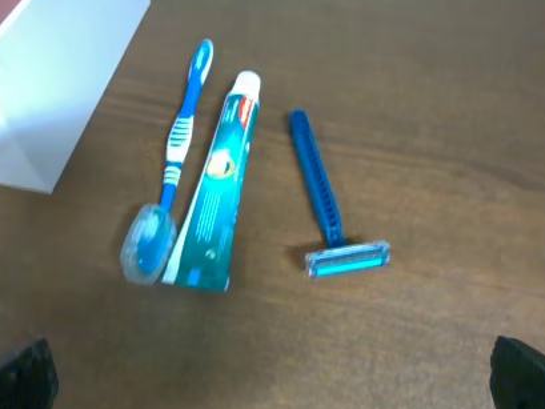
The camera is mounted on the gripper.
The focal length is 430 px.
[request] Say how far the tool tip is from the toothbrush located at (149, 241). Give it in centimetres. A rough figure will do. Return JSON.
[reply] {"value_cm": 13}
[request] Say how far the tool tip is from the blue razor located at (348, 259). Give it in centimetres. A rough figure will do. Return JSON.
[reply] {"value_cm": 13}
